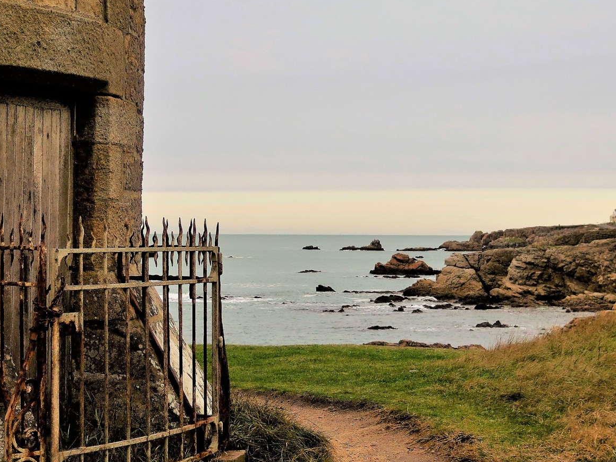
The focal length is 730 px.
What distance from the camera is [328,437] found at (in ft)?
27.4

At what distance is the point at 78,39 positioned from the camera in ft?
18.2

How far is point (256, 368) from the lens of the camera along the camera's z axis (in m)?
13.1

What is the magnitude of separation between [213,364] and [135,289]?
1009 mm

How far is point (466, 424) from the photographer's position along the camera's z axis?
836cm

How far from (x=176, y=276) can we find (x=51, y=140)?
1.50 metres

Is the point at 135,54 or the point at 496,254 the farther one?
the point at 496,254

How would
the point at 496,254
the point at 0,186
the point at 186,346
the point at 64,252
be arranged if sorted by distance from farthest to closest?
1. the point at 496,254
2. the point at 186,346
3. the point at 0,186
4. the point at 64,252

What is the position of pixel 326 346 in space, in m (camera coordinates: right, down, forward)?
(0.41, 2.58, 16.46)

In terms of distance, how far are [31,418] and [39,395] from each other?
2.34 ft

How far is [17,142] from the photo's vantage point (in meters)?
5.65

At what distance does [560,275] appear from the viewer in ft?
134

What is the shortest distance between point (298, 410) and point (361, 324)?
25.2 metres

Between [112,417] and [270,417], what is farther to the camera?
[270,417]

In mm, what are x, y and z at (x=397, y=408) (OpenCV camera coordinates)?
(1125, 2211, 9244)

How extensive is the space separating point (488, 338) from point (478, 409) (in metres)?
19.6

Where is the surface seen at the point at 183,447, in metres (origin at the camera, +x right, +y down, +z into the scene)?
(-0.94, 1.64, 5.64)

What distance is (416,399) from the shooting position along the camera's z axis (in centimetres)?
972

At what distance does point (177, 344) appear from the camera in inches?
269

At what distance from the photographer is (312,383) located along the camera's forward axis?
11417 millimetres

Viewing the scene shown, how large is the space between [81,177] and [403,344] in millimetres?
12959

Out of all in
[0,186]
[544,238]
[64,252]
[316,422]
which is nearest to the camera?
[64,252]

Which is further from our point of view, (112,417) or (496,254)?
(496,254)
